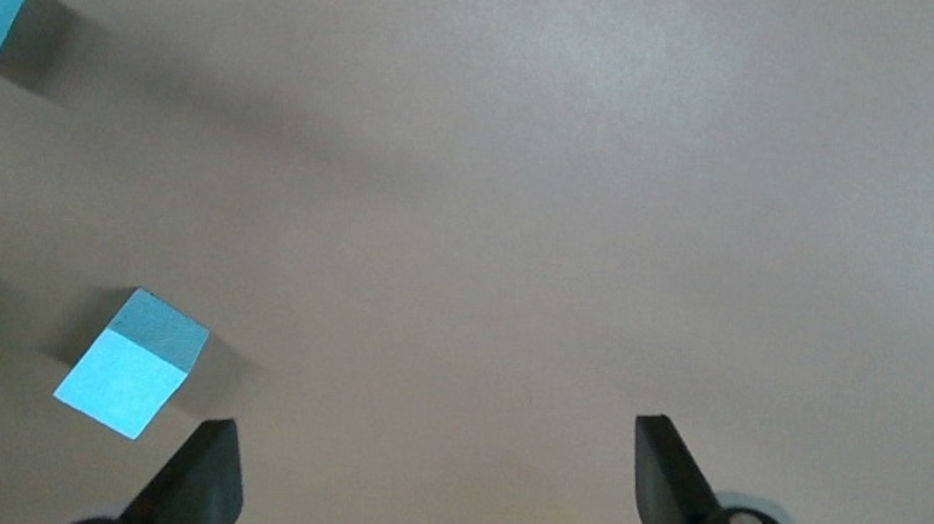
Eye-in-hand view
> After a vertical flip of this frame, where would the light-blue cube @ x=141, y=358 appear: left or right?
(A) left
(B) right
(A) left
> Would nudging the camera rightward bring the light-blue cube @ x=141, y=358 closer to the middle of the view?
(A) yes
(B) no
(B) no
